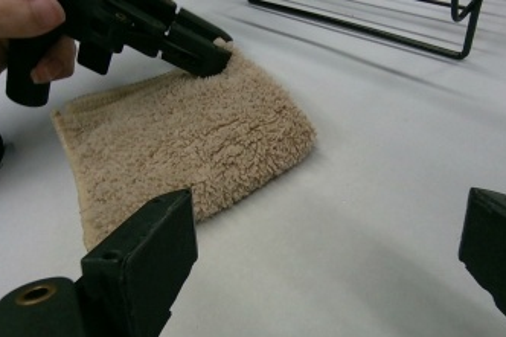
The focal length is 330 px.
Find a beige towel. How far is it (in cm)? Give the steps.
Location: (179, 131)
Endpoints: (77, 181), (294, 104)
Size in pixels = sqrt((294 - 77)**2 + (181 - 104)**2) = 230 px
Physical size ~ 13.3 cm
Depth = focal length * physical size / size in pixels = 330 * 13.3 / 230 = 19.1 cm
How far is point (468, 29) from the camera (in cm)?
18.0
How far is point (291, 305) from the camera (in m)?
0.140
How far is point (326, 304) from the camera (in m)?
0.138
